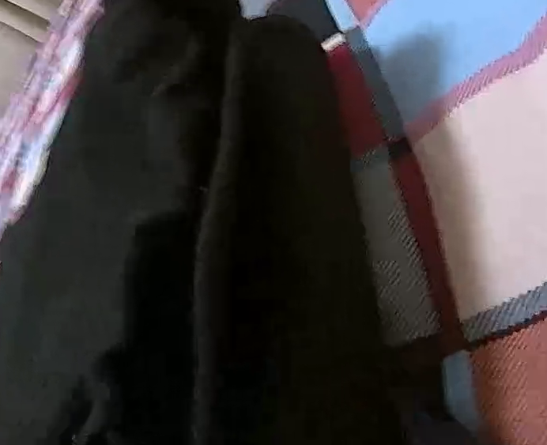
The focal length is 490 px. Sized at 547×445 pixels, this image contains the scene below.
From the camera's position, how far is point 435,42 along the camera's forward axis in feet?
0.458

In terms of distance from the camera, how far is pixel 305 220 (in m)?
0.119

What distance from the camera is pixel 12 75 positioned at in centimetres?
172.9

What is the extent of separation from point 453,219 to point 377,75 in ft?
0.213

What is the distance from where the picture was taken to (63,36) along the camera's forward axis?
2.985 feet

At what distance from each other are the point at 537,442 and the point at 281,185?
0.084 metres

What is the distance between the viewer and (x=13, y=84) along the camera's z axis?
1.768 m

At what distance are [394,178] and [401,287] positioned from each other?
1.31 inches

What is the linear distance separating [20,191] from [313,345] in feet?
2.139

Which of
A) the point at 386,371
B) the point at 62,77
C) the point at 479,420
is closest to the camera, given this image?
the point at 479,420

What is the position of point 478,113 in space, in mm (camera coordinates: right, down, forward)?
(55, -29, 119)

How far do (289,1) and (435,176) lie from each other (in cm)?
14.5

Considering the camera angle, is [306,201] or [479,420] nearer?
[479,420]

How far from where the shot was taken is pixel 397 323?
0.119 metres

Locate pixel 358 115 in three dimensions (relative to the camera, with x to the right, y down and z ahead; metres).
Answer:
(0.029, -0.036, 0.160)

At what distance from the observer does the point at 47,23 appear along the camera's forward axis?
1.607 m

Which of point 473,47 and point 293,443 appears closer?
point 293,443

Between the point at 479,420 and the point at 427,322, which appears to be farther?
the point at 427,322

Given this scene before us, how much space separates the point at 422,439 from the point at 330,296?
0.131 feet

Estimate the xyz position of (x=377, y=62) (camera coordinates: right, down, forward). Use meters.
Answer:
(0.037, -0.056, 0.161)

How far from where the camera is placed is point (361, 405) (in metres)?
0.105

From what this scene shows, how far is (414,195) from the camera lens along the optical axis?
129 millimetres

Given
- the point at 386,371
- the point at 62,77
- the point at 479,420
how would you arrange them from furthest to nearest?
the point at 62,77 → the point at 386,371 → the point at 479,420
